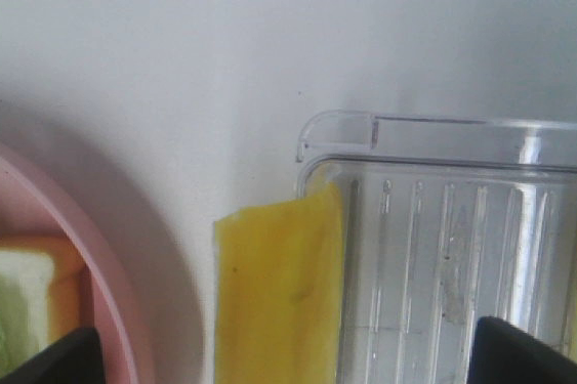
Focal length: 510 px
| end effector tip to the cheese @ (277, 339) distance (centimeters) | 1.2 |
